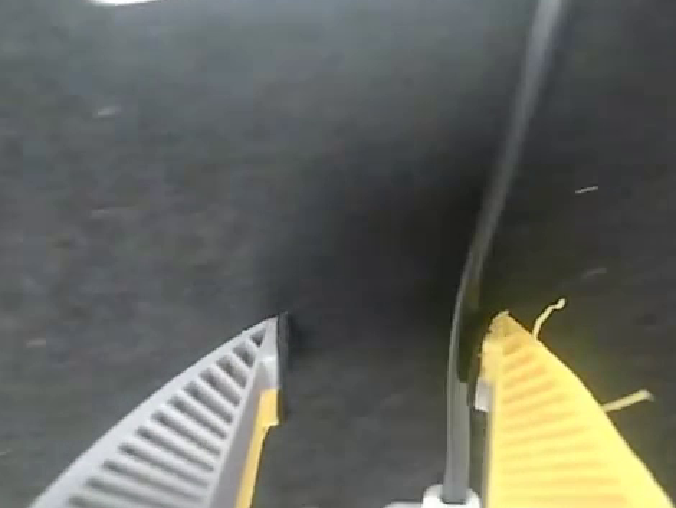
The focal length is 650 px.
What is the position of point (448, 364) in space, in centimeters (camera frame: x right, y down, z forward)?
(2.1, 2.1, 12.2)

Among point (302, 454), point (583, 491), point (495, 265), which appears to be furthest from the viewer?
point (302, 454)

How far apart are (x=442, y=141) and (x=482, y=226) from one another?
0.02 m

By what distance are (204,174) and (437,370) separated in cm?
5.6

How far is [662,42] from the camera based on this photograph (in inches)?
3.61

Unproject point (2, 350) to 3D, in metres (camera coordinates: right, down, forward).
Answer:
(-0.061, 0.017, 0.121)

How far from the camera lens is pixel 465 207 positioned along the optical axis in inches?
4.15

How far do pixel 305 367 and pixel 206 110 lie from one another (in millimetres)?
52

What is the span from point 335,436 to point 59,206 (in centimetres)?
6.8

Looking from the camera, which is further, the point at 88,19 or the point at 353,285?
the point at 353,285

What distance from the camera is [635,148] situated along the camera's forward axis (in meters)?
0.10

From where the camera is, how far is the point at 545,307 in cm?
11.5

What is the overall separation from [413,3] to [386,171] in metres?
0.03

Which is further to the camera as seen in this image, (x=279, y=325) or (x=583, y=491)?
(x=279, y=325)

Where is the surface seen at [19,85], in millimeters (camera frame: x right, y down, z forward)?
(-46, -24, 95)

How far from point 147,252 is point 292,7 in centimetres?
4.7

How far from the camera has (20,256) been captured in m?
0.11

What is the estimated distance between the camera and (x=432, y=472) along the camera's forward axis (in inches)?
5.41

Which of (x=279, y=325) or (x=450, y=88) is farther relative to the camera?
(x=279, y=325)

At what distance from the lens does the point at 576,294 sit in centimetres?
11.4

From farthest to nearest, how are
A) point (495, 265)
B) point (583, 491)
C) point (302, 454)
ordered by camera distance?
point (302, 454) → point (495, 265) → point (583, 491)

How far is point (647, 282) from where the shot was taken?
0.369 ft

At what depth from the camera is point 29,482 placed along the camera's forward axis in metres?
0.14
